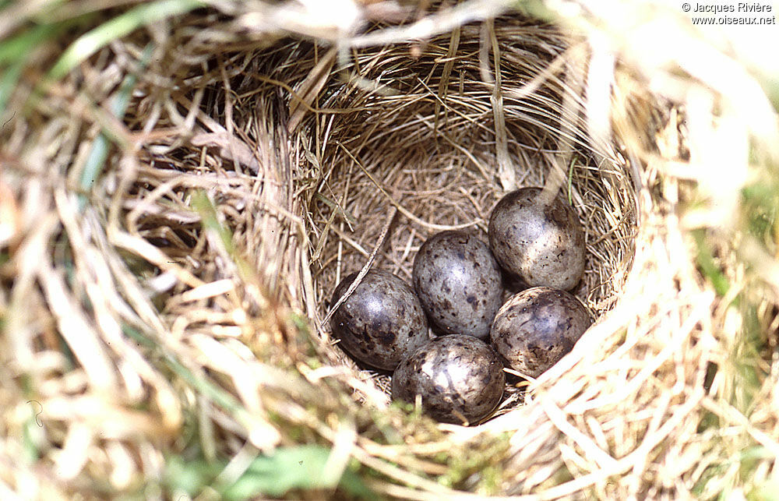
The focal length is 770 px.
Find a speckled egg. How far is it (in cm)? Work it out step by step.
Location: (452, 379)
Opposite edges: (392, 376), (505, 380)
Size in the image = √((505 − 392)² + (380 − 376)²) = 113 px
Physical size ≈ 1.9 cm
Depth = focal length × physical size / size in the image = 770 × 1.9 / 113 = 12.9 cm
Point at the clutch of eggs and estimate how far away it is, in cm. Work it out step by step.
Location: (473, 309)
Opposite edges: (370, 365), (583, 244)
Size in the image = √((583 − 370)² + (365 − 244)²) = 245 px
Physical size ≈ 4.4 cm
Depth = focal length × physical size / size in the image = 770 × 4.4 / 245 = 13.8 cm
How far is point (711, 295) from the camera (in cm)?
10.7
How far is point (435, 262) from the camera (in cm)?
14.4
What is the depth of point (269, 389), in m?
0.103
